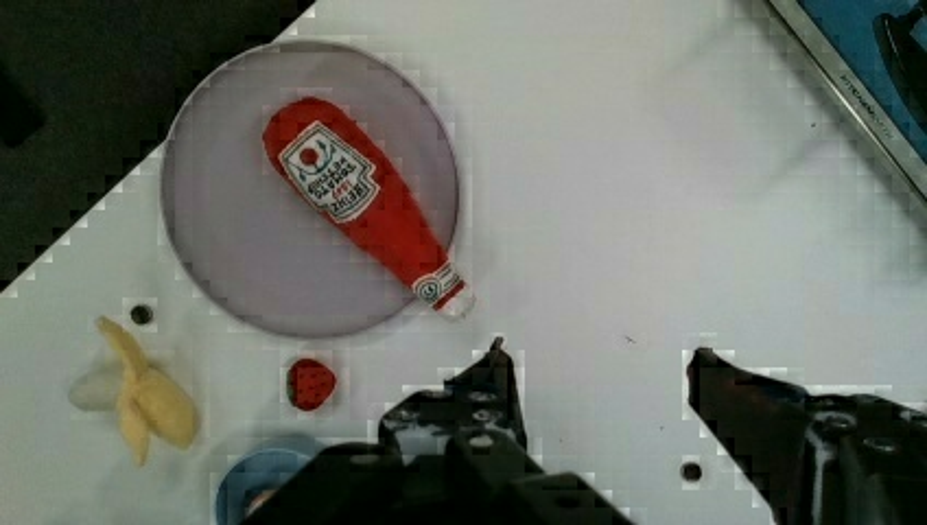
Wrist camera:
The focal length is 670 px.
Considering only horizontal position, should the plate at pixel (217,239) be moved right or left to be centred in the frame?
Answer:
right
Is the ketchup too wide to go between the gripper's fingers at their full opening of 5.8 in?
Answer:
no
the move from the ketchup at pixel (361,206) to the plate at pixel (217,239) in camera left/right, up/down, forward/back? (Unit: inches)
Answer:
left: 4.9, down: 1.0, forward: 1.3
